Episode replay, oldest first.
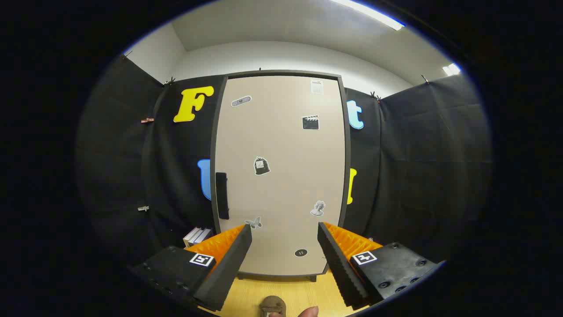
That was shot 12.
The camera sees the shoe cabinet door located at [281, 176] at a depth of 37.3 centimeters.
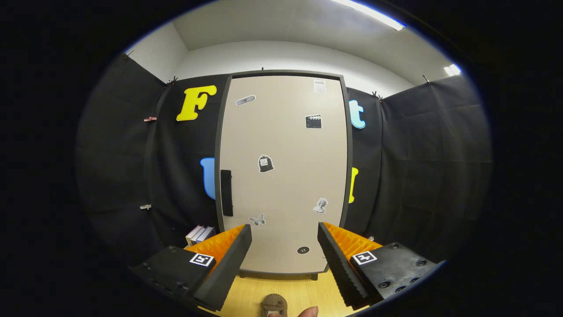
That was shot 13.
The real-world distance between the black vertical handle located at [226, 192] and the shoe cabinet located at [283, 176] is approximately 18.1 centimeters.
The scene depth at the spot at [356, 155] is 103.4 centimeters.
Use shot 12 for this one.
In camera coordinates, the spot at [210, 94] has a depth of 79.3 centimeters.
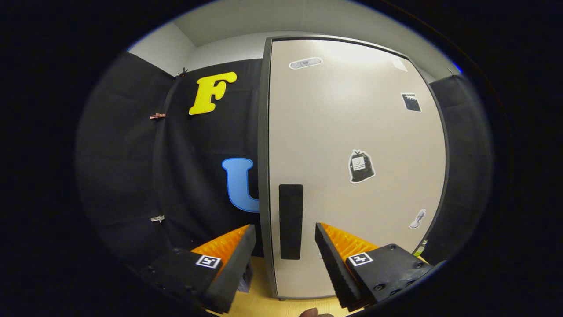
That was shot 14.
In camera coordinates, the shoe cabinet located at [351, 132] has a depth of 19.4 centimeters.
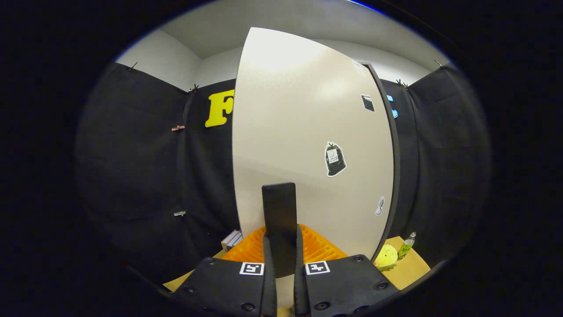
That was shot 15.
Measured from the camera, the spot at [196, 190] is 87.2 centimeters away.
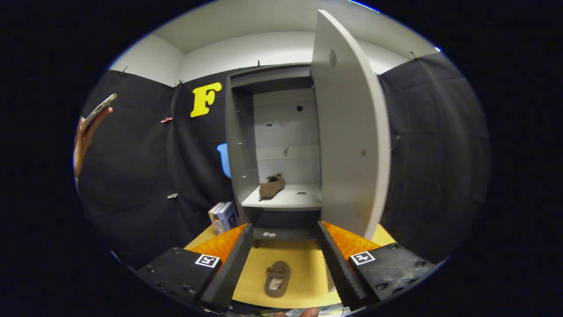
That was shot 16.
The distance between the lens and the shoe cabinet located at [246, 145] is 64.5 centimeters.
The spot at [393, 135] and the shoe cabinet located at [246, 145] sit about 113.8 centimeters from each other.
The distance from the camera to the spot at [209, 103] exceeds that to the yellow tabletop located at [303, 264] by 38.9 centimeters.
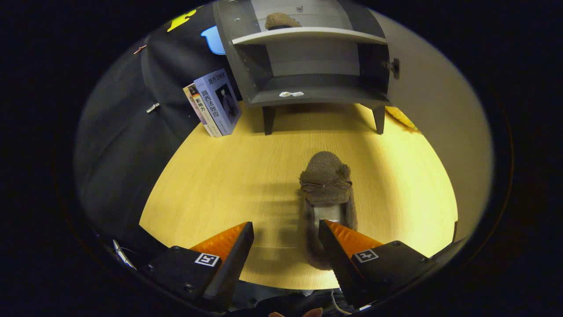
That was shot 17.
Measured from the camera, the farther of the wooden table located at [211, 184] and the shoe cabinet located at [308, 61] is the shoe cabinet.
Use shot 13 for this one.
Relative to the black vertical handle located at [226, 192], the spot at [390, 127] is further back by 53.0 centimeters.
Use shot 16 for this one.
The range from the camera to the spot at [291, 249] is 60.6 centimeters.
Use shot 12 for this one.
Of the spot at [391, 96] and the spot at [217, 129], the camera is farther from the spot at [391, 96].
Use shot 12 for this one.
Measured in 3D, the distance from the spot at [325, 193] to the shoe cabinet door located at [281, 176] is 13.3 centimeters.
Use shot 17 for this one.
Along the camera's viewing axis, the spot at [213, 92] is 35.2 centimeters out.
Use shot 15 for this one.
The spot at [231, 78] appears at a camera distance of 91.6 centimeters.
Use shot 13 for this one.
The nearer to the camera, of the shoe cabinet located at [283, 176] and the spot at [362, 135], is the shoe cabinet located at [283, 176].
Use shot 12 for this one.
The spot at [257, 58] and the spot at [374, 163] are 145.3 centimeters apart.
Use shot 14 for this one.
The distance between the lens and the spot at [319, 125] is 19.9 centimeters.
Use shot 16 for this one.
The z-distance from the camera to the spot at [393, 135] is 92.9 centimeters.
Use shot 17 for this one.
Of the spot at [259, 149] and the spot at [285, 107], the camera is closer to the spot at [259, 149].
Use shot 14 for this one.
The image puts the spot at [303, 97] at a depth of 20.1 centimeters.
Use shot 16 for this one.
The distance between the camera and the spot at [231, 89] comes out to 51.0 centimeters.
